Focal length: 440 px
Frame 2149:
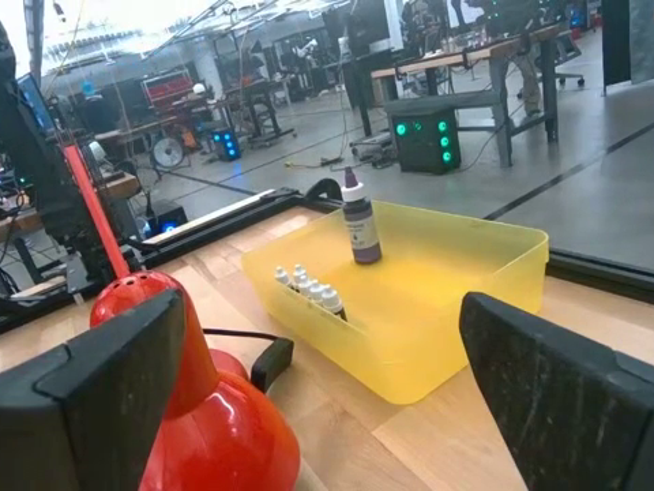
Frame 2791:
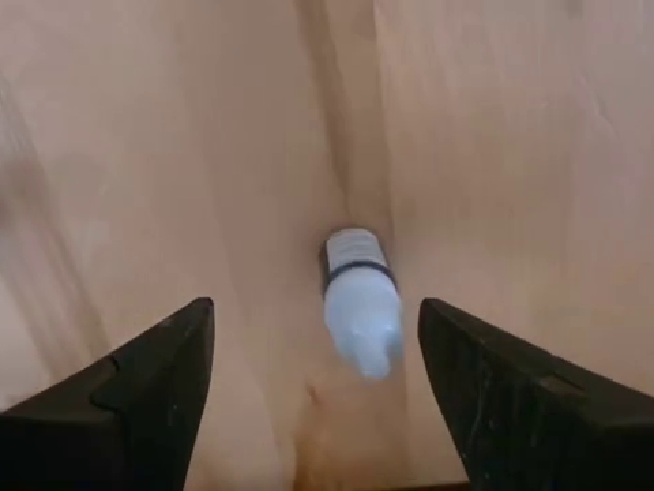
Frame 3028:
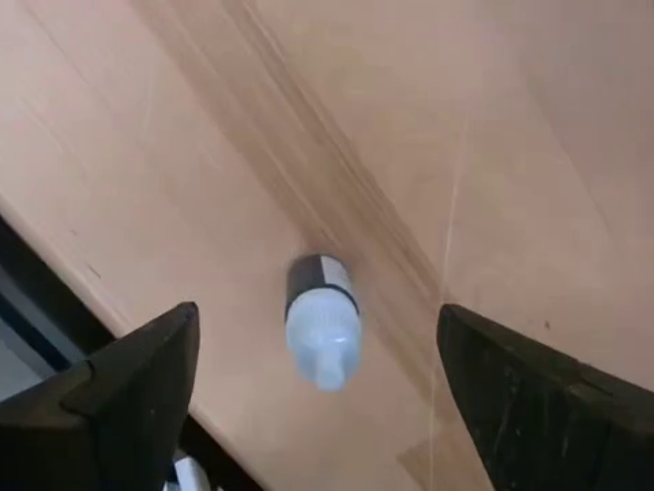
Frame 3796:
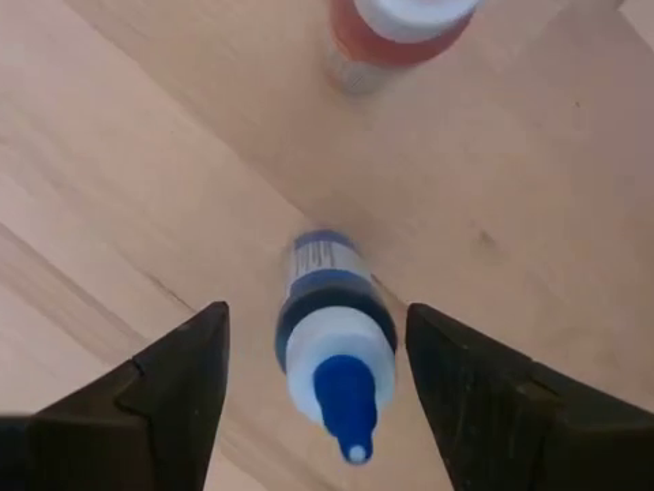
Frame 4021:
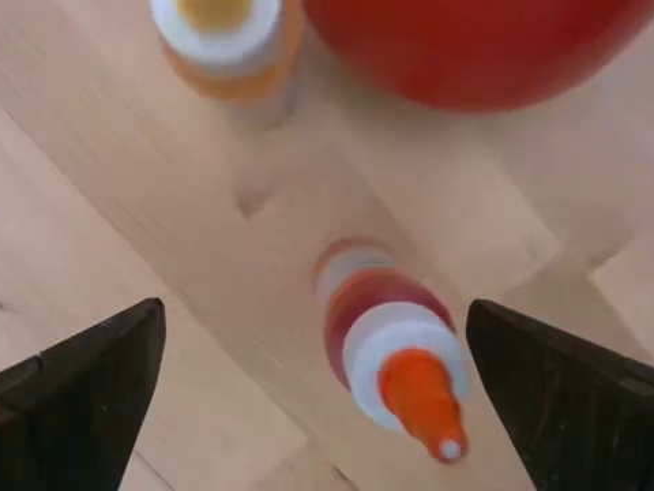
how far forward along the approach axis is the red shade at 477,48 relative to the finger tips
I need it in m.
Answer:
0.029 m
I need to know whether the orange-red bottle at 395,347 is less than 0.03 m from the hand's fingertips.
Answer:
yes
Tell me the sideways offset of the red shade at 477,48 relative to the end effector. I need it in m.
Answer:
0.040 m right
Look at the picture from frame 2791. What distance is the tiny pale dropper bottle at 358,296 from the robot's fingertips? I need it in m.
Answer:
0.016 m
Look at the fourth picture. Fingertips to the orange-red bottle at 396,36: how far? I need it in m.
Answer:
0.067 m
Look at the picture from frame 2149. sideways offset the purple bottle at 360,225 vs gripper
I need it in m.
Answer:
0.079 m right
